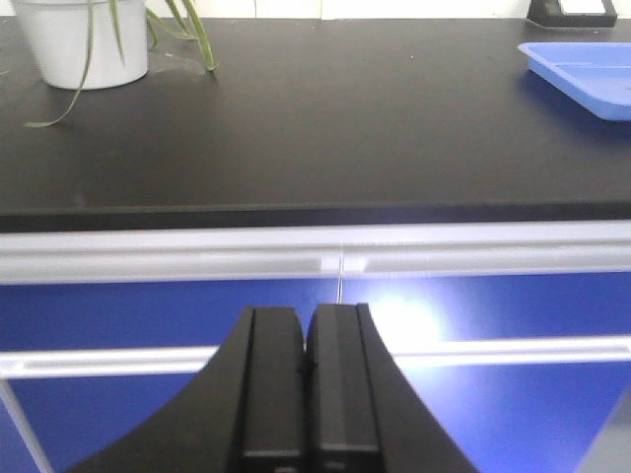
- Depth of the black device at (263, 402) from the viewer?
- roughly 8.8 cm
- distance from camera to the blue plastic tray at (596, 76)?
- roughly 72.3 cm
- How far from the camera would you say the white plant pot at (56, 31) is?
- roughly 60.1 cm
